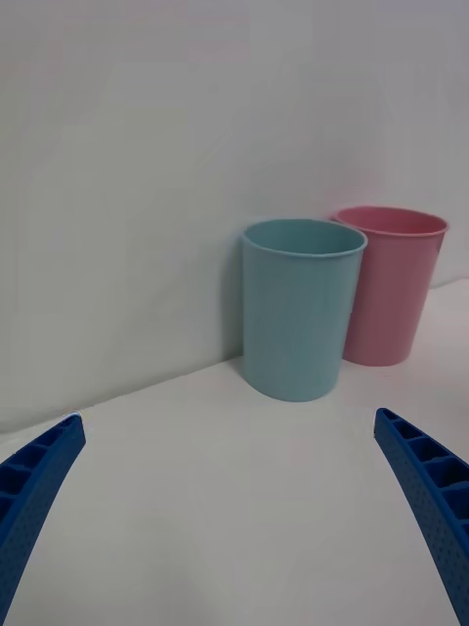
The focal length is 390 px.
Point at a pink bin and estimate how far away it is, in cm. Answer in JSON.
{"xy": [400, 259], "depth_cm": 53.5}
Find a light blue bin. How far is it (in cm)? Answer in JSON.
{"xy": [298, 294], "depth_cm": 46.9}
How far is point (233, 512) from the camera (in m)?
0.40
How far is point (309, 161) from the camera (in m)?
0.57
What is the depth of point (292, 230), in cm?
58.1
